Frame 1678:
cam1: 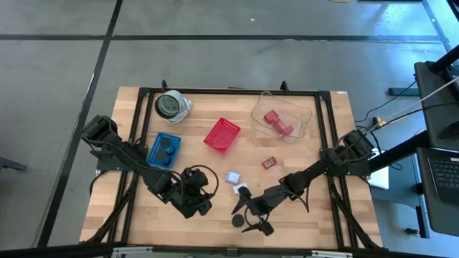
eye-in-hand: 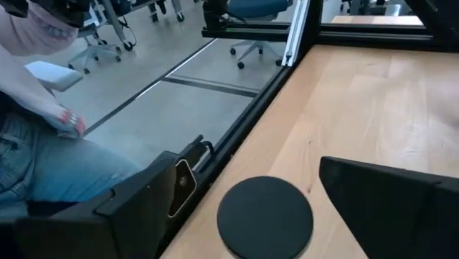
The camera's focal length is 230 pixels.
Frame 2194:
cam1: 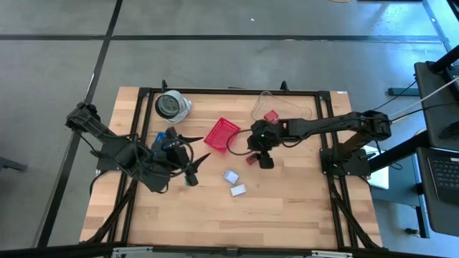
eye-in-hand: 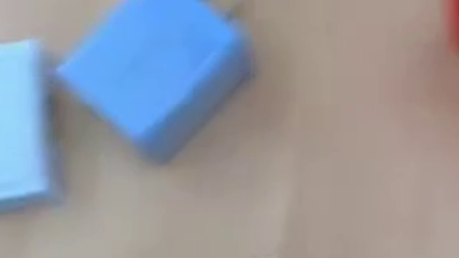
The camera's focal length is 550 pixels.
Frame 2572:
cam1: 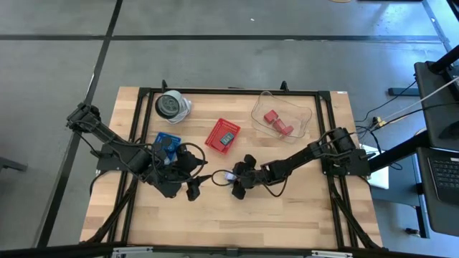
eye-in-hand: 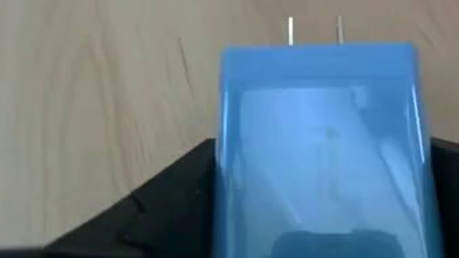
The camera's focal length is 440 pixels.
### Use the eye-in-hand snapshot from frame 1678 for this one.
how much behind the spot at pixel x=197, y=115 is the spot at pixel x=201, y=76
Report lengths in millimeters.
Close to 442 millimeters.

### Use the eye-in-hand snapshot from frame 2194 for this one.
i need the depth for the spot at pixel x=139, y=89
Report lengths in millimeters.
Around 204 millimeters.

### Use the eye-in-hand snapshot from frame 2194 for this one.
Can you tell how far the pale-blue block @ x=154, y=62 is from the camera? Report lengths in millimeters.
Roughly 206 millimeters.

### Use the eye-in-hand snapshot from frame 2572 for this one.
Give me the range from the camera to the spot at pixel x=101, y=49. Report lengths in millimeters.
The spot at pixel x=101, y=49 sits about 147 millimeters away.

